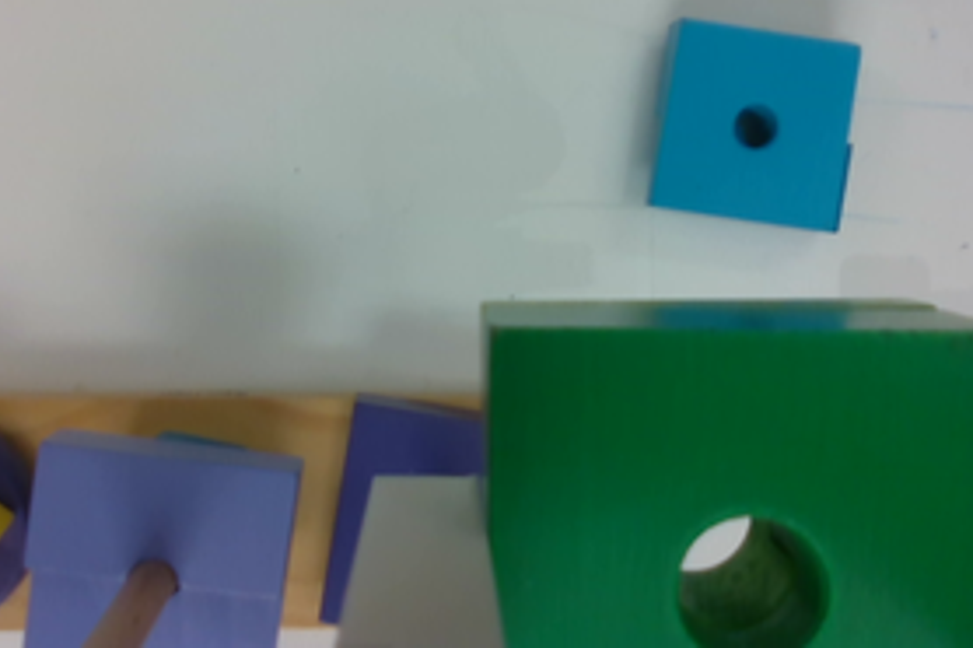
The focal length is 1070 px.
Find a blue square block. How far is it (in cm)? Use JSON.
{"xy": [757, 117], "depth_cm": 40.5}
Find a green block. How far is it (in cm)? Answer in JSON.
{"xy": [845, 425], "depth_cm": 10.7}
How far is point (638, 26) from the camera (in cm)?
41.5
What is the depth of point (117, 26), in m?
0.407
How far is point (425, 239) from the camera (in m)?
0.413
